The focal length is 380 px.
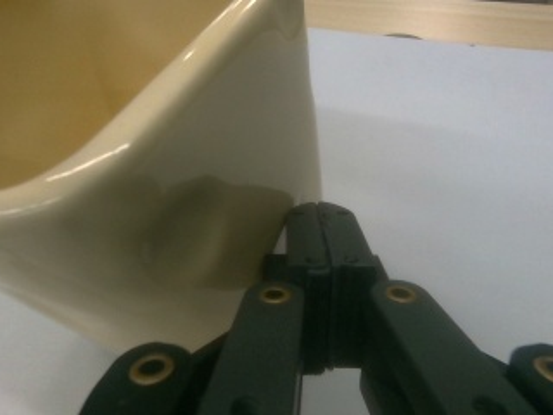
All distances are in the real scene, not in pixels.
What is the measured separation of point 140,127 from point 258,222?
4.5 centimetres

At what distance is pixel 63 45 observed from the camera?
0.558 feet

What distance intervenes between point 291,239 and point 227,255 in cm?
1.8

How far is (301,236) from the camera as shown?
0.091 metres

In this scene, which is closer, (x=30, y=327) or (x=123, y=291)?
(x=123, y=291)

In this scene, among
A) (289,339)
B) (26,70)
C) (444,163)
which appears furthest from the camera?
(444,163)

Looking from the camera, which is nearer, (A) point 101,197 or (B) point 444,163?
(A) point 101,197

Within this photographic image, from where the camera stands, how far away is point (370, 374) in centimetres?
7.4

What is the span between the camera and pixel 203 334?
0.109 m

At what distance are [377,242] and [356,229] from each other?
7.4 cm

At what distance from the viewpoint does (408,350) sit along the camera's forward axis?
5.7 centimetres

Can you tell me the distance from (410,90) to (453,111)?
28mm

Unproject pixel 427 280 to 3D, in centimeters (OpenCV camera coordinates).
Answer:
(6.1, 2.9, 14.9)

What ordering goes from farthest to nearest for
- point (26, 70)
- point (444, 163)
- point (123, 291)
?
point (444, 163)
point (26, 70)
point (123, 291)

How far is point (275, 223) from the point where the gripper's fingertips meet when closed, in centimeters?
1.2

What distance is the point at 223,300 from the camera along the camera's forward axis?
0.343 feet

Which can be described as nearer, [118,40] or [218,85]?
[218,85]

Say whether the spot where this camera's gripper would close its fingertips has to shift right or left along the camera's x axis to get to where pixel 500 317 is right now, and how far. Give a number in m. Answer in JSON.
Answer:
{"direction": "right", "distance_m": 0.072}

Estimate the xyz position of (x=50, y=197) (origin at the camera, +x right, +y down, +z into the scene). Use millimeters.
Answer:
(-38, -2, 63)

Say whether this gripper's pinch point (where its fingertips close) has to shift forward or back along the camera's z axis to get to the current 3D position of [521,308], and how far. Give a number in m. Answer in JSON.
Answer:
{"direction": "forward", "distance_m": 0.025}

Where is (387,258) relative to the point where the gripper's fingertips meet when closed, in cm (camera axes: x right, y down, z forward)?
(3.6, 1.3, 4.5)

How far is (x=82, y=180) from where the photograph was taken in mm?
64

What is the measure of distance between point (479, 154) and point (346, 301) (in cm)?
14.3

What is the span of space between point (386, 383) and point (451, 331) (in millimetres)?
16

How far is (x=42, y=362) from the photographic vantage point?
151 mm

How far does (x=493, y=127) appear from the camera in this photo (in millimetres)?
193

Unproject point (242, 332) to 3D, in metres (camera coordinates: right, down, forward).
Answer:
(-0.005, 0.021, 0.061)
